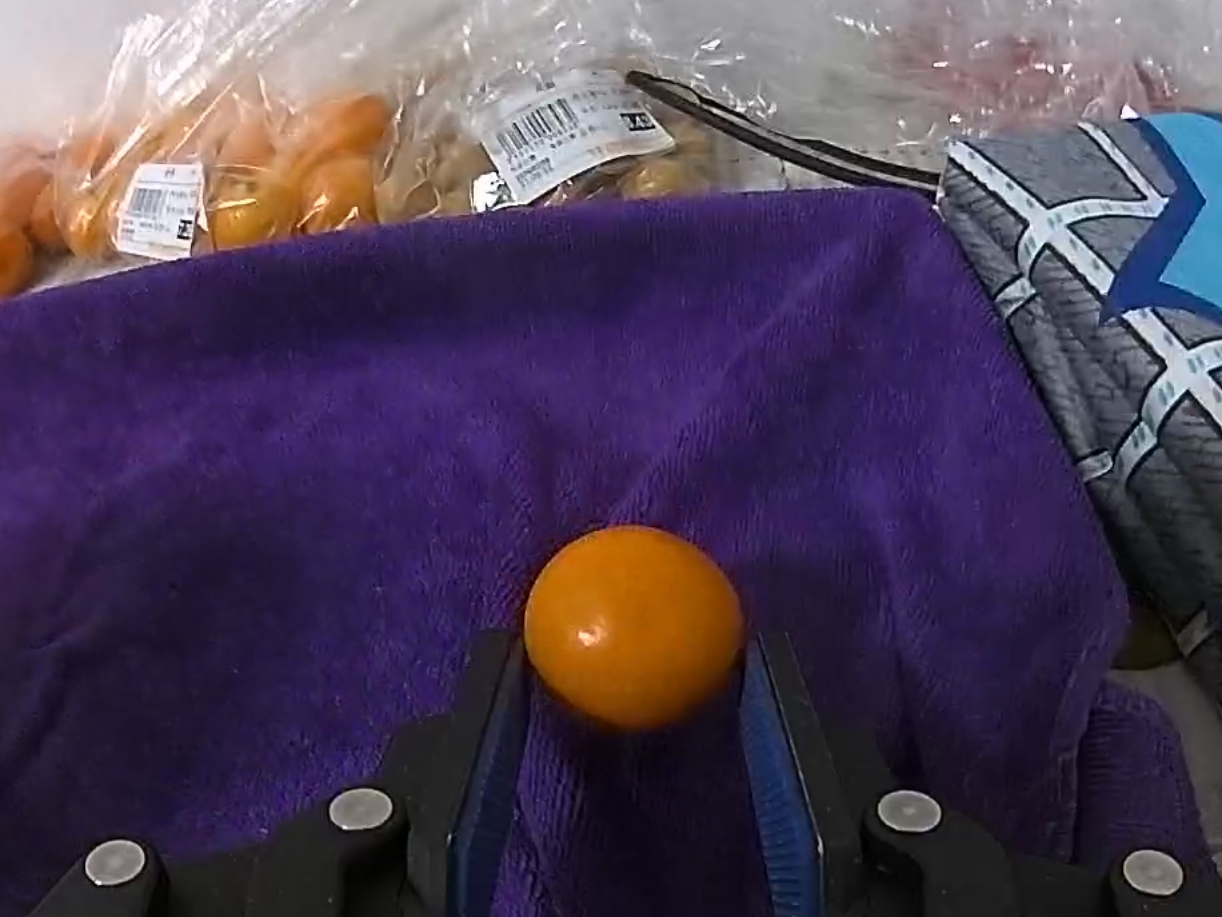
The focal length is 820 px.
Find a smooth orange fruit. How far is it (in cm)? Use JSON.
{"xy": [630, 620], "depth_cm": 10.5}
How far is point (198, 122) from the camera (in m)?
0.268
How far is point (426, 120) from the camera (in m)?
0.250
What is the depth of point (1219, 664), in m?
0.121
